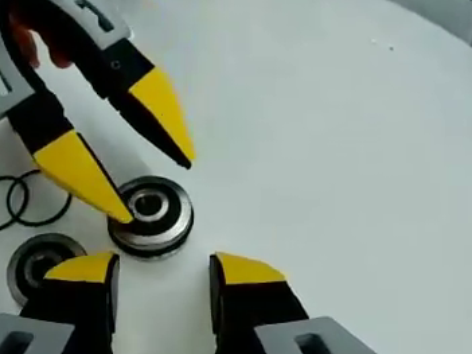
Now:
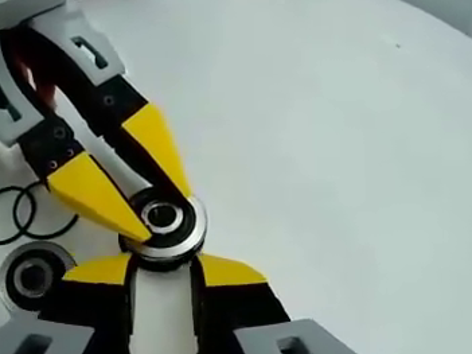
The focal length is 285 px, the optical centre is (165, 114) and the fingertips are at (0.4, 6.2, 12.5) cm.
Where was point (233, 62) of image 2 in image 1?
[227, 60]
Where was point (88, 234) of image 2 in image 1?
[78, 223]
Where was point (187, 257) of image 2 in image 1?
[173, 246]
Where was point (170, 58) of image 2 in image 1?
[165, 55]
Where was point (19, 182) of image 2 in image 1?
[13, 172]
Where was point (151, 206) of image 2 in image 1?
[138, 195]
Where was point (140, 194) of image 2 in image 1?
[128, 183]
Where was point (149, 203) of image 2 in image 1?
[137, 193]
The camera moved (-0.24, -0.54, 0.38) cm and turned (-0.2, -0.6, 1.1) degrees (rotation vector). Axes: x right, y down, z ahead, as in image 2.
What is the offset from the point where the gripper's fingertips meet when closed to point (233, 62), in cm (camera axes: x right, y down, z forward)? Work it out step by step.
In image 1: (227, 60)
Lens distortion: small
Corrected for the turn = (227, 60) rotated by (0.2, 0.6, -1.1) degrees = (229, 58)
Shift in x = 229 − 233 = -4 px, too small to triangulate
Depth ≈ 28.4 cm
Right of the camera ≈ 7.0 cm
Down from the camera ≈ -5.3 cm
Offset = (right, down, depth) − fingertips = (7.0, -5.3, 28.4) − (0.4, 6.2, 12.5) = (6.6, -11.5, 15.9) cm
Between the fingers? no
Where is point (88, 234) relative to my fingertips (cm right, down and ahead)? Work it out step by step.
In image 1: (78, 223)
Lens distortion: too large to triangulate
Depth ≈ 14.1 cm
Right of the camera ≈ -4.2 cm
Down from the camera ≈ 6.5 cm
Offset = (right, down, depth) − fingertips = (-4.2, 6.5, 14.1) − (0.4, 6.2, 12.5) = (-4.6, 0.3, 1.6) cm
Between the fingers? no
